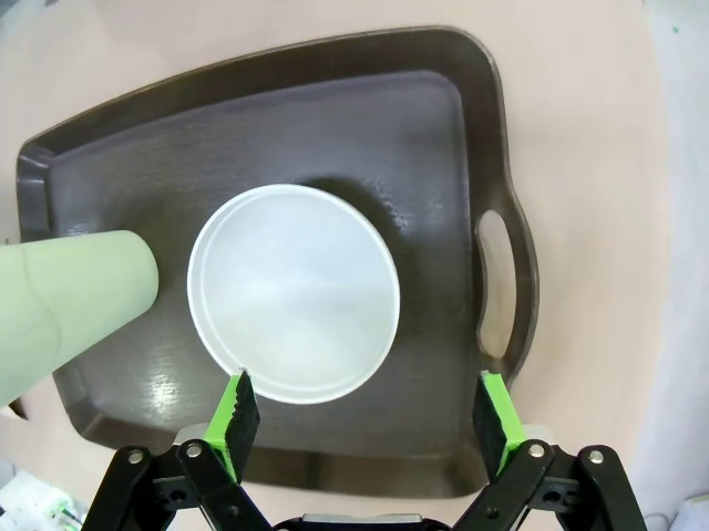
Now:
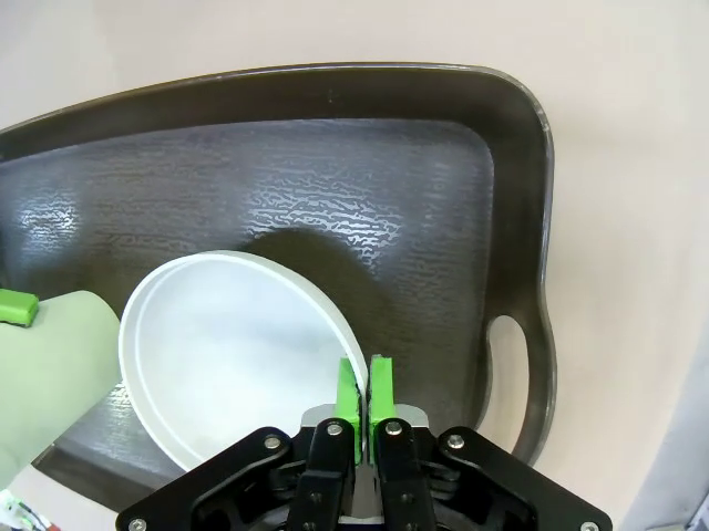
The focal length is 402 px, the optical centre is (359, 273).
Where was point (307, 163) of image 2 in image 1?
[320, 116]
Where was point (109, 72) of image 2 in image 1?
[154, 70]
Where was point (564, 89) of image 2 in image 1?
[510, 36]
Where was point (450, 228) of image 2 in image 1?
[434, 151]
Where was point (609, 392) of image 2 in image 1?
[597, 283]
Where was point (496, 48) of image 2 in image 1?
[453, 14]
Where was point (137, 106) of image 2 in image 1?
[184, 88]
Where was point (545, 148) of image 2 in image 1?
[492, 74]
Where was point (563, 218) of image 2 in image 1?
[525, 134]
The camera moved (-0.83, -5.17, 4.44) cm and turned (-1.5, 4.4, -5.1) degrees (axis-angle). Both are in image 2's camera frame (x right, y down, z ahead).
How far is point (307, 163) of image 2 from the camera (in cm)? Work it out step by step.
Match in image 1: (320, 116)
Lens distortion: too large to triangulate
Depth ≈ 17.7 cm
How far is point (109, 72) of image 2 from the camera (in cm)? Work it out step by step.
Match in image 1: (154, 70)
Lens distortion: too large to triangulate
Depth ≈ 18.3 cm
